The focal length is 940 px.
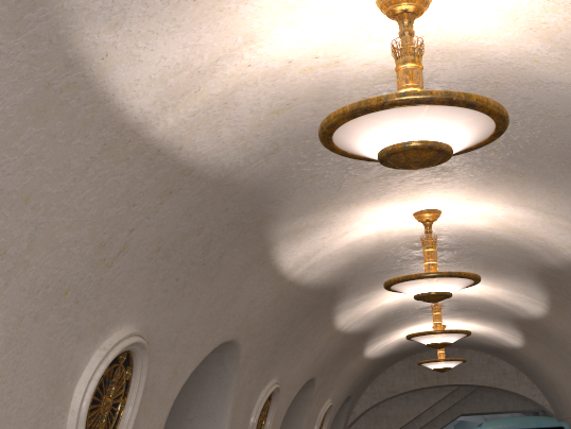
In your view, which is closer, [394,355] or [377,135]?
[377,135]

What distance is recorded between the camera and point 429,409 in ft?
81.5

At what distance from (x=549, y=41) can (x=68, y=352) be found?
3718mm

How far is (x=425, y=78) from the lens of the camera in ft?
20.6

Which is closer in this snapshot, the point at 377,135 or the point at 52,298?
the point at 377,135

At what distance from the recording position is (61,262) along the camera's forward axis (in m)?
5.84

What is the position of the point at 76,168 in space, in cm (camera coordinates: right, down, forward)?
(-114, -25, 533)

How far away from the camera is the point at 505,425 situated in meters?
20.3

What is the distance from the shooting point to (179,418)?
11443 mm

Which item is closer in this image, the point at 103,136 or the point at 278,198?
the point at 103,136

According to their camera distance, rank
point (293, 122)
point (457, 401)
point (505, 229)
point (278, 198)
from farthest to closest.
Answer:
point (457, 401), point (505, 229), point (278, 198), point (293, 122)

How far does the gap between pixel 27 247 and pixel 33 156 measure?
692 millimetres

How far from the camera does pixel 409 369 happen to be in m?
23.6

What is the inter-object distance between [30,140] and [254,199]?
2.95 meters

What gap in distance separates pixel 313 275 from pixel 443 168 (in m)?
2.99

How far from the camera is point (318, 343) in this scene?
14.4 metres

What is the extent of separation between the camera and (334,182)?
26.7ft

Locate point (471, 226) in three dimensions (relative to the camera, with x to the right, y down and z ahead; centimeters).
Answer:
(207, 13, 1037)

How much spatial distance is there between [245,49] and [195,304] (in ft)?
11.8

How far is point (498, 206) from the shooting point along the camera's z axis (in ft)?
30.7

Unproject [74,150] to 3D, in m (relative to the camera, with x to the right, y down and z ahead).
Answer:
(-1.12, -0.34, 5.19)

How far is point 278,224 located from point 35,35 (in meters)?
4.43

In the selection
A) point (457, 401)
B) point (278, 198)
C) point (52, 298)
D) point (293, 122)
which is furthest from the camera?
point (457, 401)
